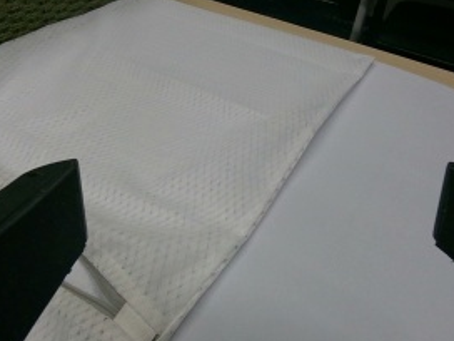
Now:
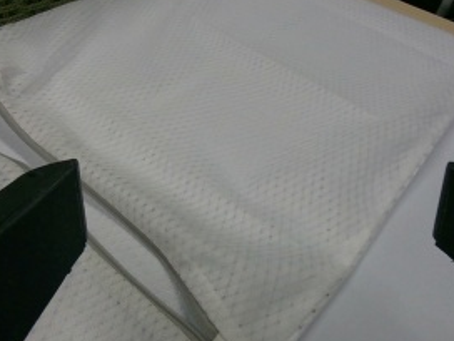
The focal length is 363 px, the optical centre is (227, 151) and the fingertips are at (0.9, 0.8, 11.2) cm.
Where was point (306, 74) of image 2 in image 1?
[208, 89]
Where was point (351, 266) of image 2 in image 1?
[246, 235]
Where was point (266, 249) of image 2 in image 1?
[170, 231]
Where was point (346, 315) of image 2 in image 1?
[241, 274]
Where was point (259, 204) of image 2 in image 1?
[166, 197]
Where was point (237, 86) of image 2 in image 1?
[147, 105]
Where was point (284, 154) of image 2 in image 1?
[188, 155]
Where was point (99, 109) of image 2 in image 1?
[17, 137]
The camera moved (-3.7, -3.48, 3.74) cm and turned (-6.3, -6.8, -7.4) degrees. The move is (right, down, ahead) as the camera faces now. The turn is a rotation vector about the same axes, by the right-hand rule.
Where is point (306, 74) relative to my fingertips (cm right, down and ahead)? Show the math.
Match in image 1: (208, 89)
Lens distortion: small
Corrected for the turn = (208, 89) rotated by (6.3, 6.8, 7.4) degrees = (262, 48)
Disparity in x = 262 − 306 = -44 px
Pixels from centre = 262 − 227 = 35 px
Depth = (focal length × move right − pixels from centre × move ahead) / disparity = (363 × (-3.7) − 35 × 3.74) / (-44) = (-1343.1 − 130.9) / (-44) = -1474 / (-44) = 33.5 cm
Right of the camera = (x − centre x) × depth / focal length = (306 − 227) × 33.5 / 363 = 7.3 cm
Down from the camera = (y − centre y) × depth / focal length = (74 − 151) × 33.5 / 363 = -7.1 cm
From the fingertips = (right, down, depth) − fingertips = (7.3, -7.1, 33.5) − (0.9, 0.8, 11.2) = (6.4, -7.9, 22.3) cm
Between the fingers? no
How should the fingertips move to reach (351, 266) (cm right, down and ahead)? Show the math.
Match in image 1: (246, 235)
Lens distortion: small
Corrected for the turn = (246, 235) rotated by (6.3, 6.8, 7.4) degrees = (280, 199)
Disparity in x = 280 − 351 = -71 px
Pixels from centre = 280 − 227 = 53 px
Depth = (focal length × move right − pixels from centre × move ahead) / disparity = (363 × (-3.7) − 53 × 3.74) / (-71) = (-1343.1 − 198.22) / (-71) = -1541.32 / (-71) = 21.7 cm
Right of the camera = (x − centre x) × depth / focal length = (351 − 227) × 21.7 / 363 = 7.4 cm
Down from the camera = (y − centre y) × depth / focal length = (266 − 151) × 21.7 / 363 = 6.9 cm
From the fingertips = (right, down, depth) − fingertips = (7.4, 6.9, 21.7) − (0.9, 0.8, 11.2) = (6.5, 6.1, 10.5) cm
Between the fingers? no
